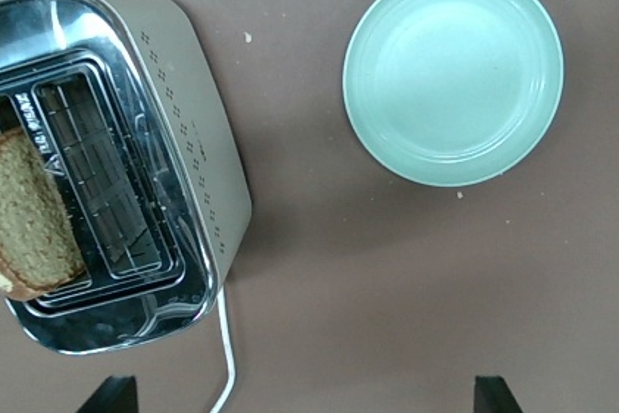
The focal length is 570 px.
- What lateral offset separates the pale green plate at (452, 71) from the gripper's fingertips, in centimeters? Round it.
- Right by 11 cm.
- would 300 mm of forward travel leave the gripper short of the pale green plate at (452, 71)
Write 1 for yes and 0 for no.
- 1
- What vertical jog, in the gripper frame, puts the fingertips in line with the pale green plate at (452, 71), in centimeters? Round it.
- Up by 12 cm.
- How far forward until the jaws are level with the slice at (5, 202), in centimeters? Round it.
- Roughly 19 cm.
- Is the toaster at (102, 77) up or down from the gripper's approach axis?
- Up.
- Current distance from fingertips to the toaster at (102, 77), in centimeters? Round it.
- Roughly 26 cm.
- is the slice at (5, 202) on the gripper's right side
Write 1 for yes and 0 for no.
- 0
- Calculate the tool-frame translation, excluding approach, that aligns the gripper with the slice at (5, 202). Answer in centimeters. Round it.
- Left by 20 cm; up by 3 cm.
